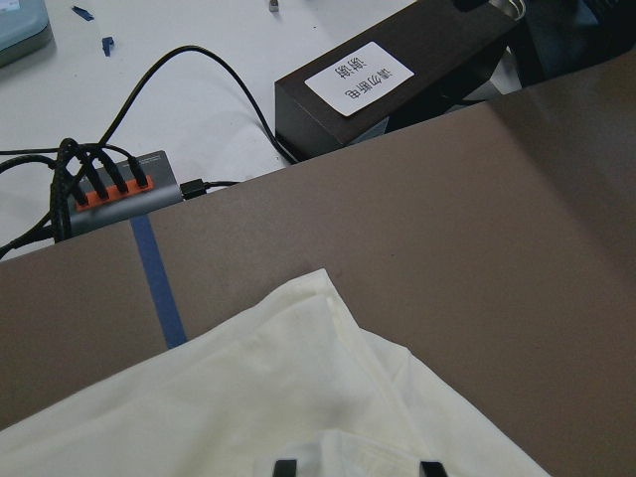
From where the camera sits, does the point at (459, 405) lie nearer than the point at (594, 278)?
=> Yes.
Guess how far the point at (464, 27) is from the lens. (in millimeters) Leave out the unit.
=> 417
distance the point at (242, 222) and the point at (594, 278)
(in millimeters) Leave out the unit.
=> 209
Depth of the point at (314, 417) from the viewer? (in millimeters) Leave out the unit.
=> 203
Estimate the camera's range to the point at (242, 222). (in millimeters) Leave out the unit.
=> 267
